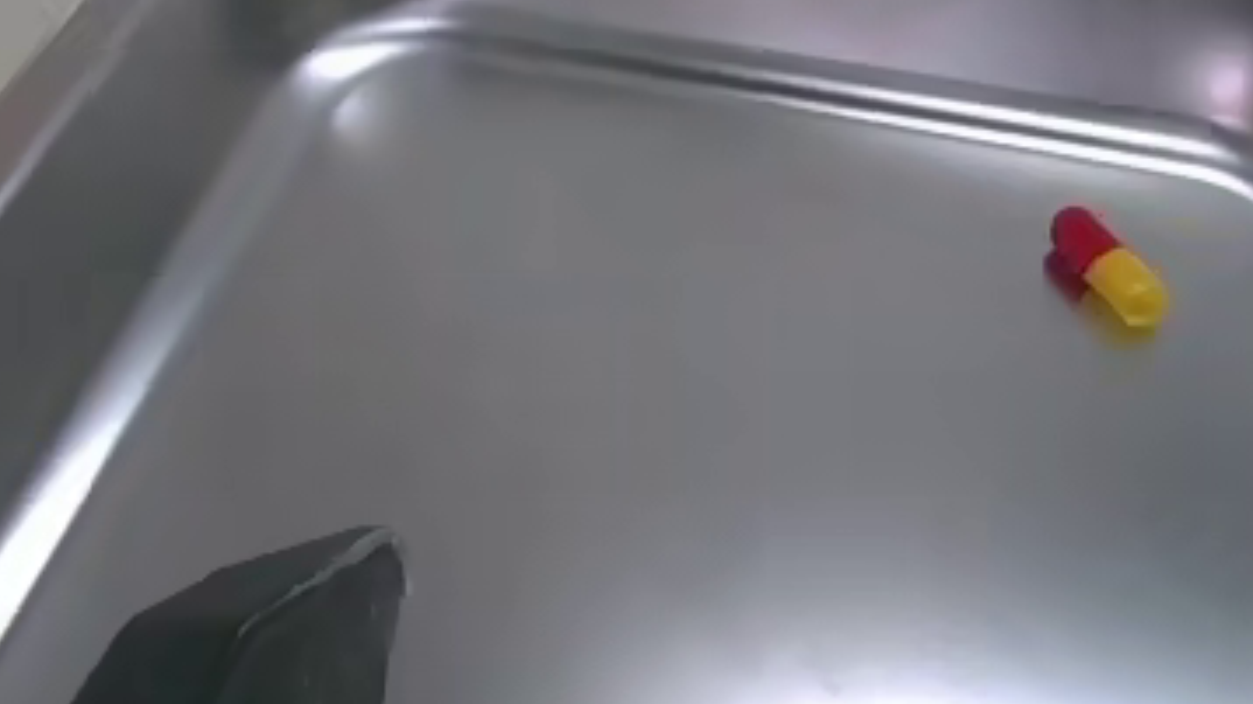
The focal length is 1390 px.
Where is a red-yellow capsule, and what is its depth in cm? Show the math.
Pixel: (1107, 267)
Edge pixels: (1055, 220), (1160, 318)
Size in pixels = sqrt((1160 - 1055)^2 + (318 - 220)^2) = 144 px
True size ≈ 2.1 cm
Distance = focal length * true size / size in pixels = 1390 * 2.1 / 144 = 20.3 cm
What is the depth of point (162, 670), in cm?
6.9
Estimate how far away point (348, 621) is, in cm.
8.7
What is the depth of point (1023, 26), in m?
0.219
